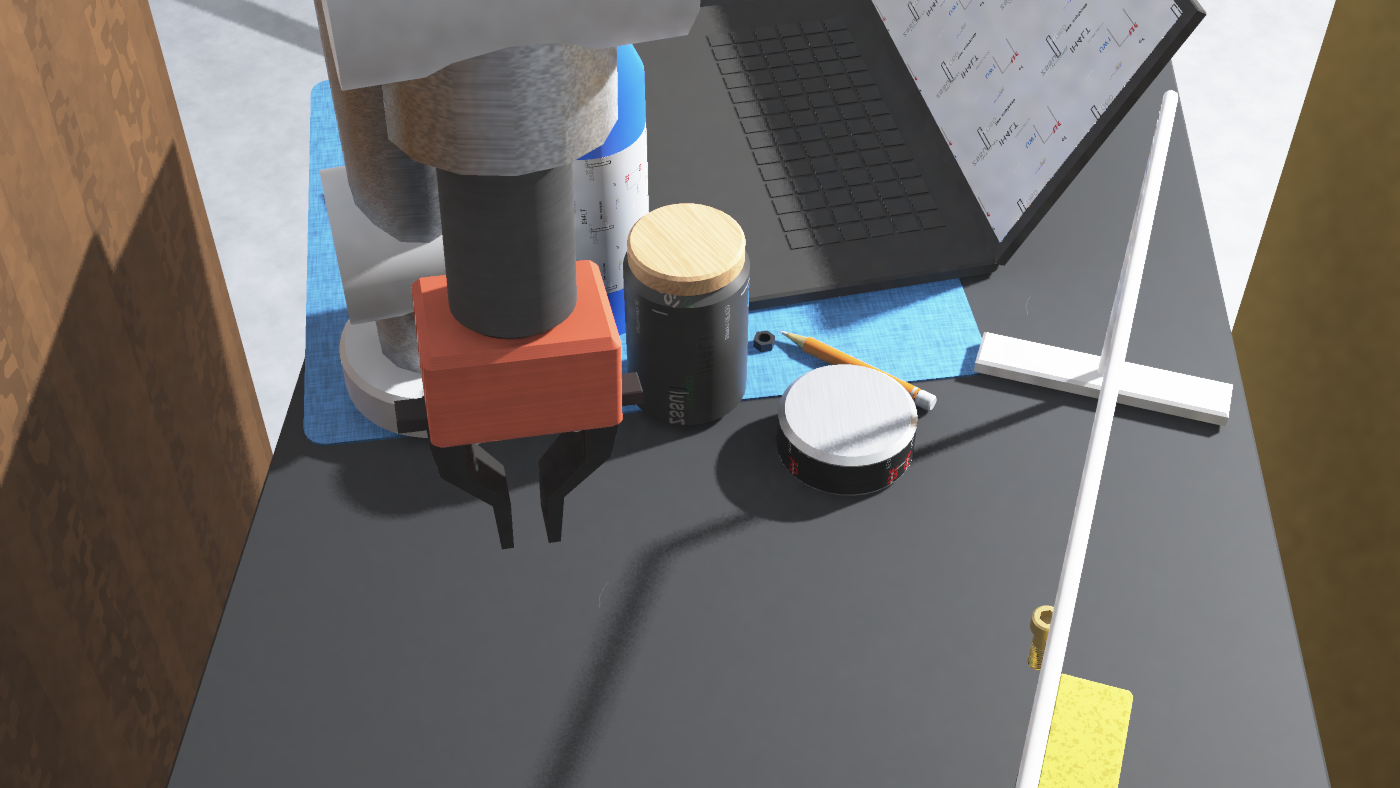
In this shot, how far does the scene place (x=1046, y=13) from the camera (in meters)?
1.16

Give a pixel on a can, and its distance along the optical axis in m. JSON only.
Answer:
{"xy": [846, 429], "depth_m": 1.013}

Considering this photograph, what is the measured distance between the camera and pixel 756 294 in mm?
1127

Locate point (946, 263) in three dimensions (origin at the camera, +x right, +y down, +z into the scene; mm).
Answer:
(168, -89, 1149)

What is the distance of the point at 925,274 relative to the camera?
45.03 inches

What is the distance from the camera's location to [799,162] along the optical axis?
1223mm

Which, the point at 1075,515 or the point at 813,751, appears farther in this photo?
the point at 813,751

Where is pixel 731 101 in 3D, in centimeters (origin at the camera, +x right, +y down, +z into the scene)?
(2.4, -22.1, 127.6)

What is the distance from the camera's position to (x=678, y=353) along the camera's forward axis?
3.307 ft

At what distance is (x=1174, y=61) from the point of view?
111.66 inches

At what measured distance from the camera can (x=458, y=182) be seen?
0.51 m

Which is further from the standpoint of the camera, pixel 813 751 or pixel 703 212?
pixel 703 212

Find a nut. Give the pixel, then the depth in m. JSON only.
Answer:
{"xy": [764, 337], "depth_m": 1.112}

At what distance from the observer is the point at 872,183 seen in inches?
47.57

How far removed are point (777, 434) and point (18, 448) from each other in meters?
0.61

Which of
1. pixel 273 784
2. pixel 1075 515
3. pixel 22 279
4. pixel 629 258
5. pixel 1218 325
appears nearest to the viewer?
pixel 1075 515

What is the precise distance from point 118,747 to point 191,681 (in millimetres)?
185

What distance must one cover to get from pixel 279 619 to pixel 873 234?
47.9 centimetres

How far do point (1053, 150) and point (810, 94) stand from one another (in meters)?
0.23
